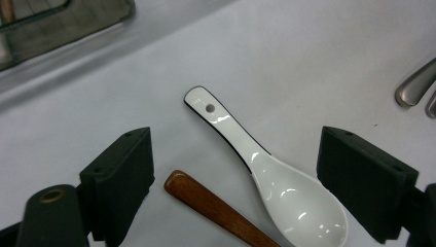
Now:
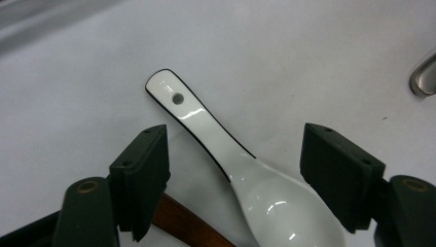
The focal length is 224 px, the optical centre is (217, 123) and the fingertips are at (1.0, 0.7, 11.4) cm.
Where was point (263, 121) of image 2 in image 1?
[276, 127]
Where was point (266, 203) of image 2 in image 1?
[281, 192]
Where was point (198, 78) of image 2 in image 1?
[224, 93]
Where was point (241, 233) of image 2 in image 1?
[261, 218]
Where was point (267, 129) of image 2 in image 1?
[279, 132]
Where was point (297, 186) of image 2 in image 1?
[305, 179]
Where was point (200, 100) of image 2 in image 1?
[227, 109]
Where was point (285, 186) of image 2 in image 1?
[295, 178]
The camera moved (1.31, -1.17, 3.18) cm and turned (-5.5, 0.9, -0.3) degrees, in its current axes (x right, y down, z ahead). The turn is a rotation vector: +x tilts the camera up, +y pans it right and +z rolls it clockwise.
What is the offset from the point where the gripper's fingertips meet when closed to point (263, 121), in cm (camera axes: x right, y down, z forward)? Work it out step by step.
Same point in image 1: (276, 127)
Lens distortion: small
With the camera's turn undone = (276, 127) rotated by (5.5, -0.9, 0.3) degrees = (272, 106)
Disparity in y = 106 - 121 = -15 px
Pixels from centre = 106 - 123 = -17 px
Depth = (focal length * move down - pixels from centre * move ahead) / disparity = (224 * (-1.17) - (-17) * 3.18) / (-15) = (-262.08 - (-54.06)) / (-15) = -208.02 / (-15) = 13.9 cm
Right of the camera = (x - centre x) * depth / focal length = (263 - 217) * 13.9 / 224 = 2.9 cm
Down from the camera = (y - centre y) * depth / focal length = (121 - 123) * 13.9 / 224 = -0.1 cm
From the fingertips = (right, down, depth) - fingertips = (2.9, -0.1, 13.9) - (1.0, 0.7, 11.4) = (1.9, -0.8, 2.5) cm
If I closed now, would that point be between the fingertips? no
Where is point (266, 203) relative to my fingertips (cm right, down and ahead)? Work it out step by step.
Same point in image 1: (281, 192)
Lens distortion: small
With the camera's turn undone = (281, 192) rotated by (5.5, -0.9, 0.3) degrees = (275, 169)
Disparity in y = 169 - 203 = -34 px
Pixels from centre = 169 - 123 = 46 px
Depth = (focal length * move down - pixels from centre * move ahead) / disparity = (224 * (-1.17) - 46 * 3.18) / (-34) = (-262.08 - 146.28) / (-34) = -408.36 / (-34) = 12.0 cm
Right of the camera = (x - centre x) * depth / focal length = (266 - 217) * 12.0 / 224 = 2.6 cm
Down from the camera = (y - centre y) * depth / focal length = (203 - 123) * 12.0 / 224 = 4.3 cm
From the fingertips = (right, down, depth) - fingertips = (2.6, 4.3, 12.0) - (1.0, 0.7, 11.4) = (1.6, 3.6, 0.6) cm
If I closed now, would that point be between the fingertips? no
